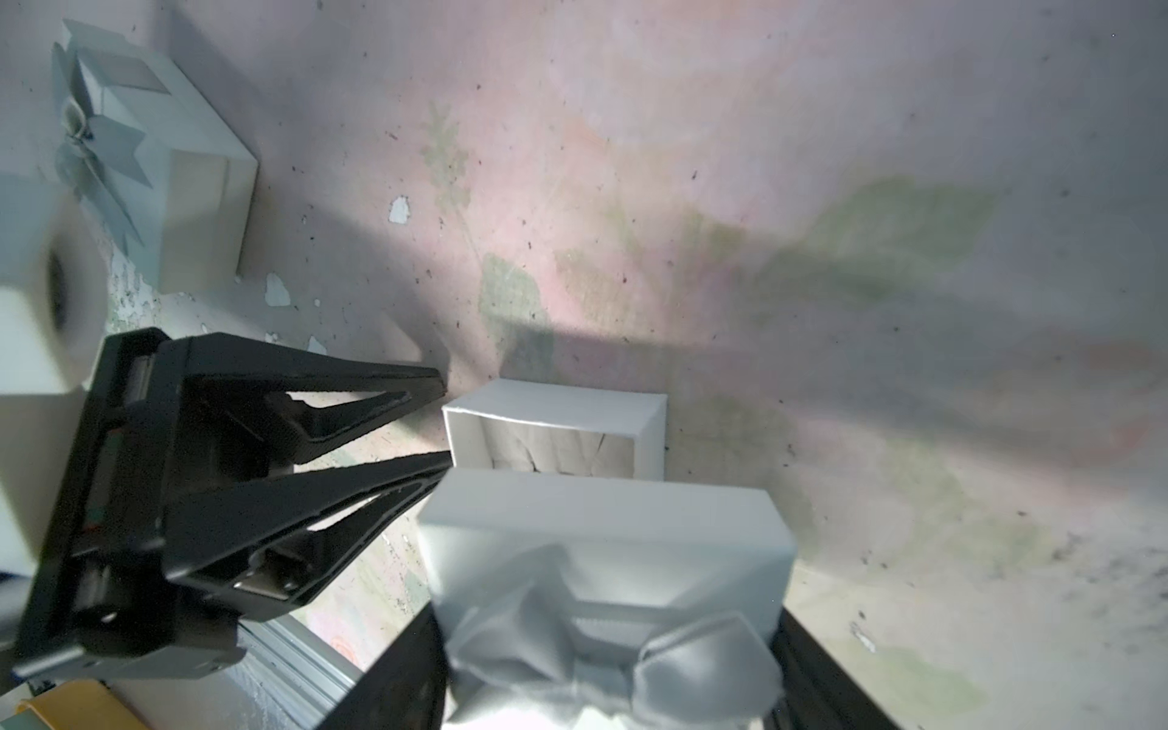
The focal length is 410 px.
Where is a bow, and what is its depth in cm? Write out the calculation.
Position in the image: (703, 677)
Edge pixels: (451, 636), (781, 682)
Size in pixels = sqrt((781 - 451)^2 + (682 - 636)^2) = 333 px
Physical size ≈ 6.0 cm
Depth = focal length * physical size / size in pixels = 410 * 6.0 / 333 = 7.4 cm
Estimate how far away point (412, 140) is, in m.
0.158
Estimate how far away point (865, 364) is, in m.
0.119
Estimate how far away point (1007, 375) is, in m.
0.107
